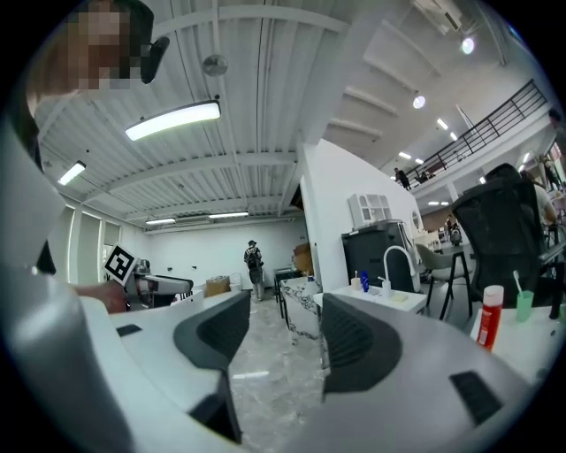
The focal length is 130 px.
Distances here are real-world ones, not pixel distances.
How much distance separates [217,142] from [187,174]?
1.090 metres

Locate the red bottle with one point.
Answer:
(485, 318)

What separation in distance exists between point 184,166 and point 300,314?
2.840 m

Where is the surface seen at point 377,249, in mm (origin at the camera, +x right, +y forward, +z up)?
(837, 1058, -207)

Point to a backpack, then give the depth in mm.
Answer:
[254,266], 3527 mm

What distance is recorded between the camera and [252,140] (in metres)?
1.807

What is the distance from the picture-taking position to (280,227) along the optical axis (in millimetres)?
4885

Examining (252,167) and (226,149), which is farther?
(252,167)

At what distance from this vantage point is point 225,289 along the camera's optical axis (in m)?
3.679

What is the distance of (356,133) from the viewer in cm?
522.5

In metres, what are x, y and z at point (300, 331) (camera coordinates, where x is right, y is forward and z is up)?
(0.193, 1.415, -1.306)

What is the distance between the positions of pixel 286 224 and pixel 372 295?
13.785 ft

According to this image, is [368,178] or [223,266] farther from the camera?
[223,266]

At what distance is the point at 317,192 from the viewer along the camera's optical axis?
152.6cm

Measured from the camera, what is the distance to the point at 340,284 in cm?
133.4

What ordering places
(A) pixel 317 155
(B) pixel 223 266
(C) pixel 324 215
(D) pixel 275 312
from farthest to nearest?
(B) pixel 223 266
(D) pixel 275 312
(A) pixel 317 155
(C) pixel 324 215

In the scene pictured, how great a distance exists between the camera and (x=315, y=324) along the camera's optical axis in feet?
4.814

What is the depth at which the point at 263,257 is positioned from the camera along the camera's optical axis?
15.020ft

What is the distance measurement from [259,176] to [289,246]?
2.809 metres
